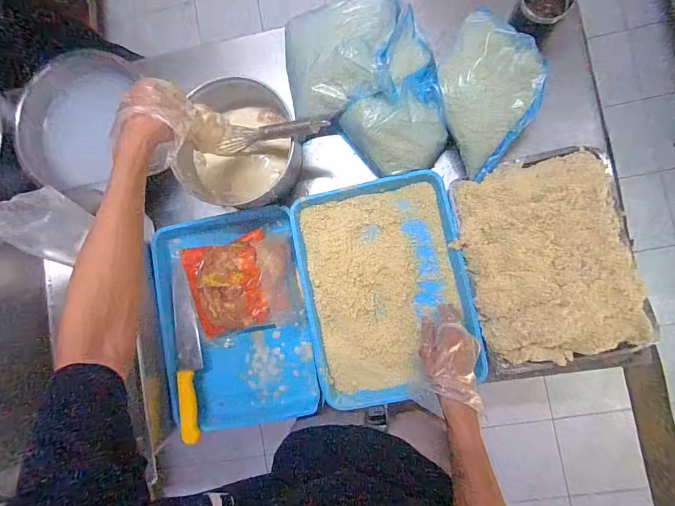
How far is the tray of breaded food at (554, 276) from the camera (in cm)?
64.6
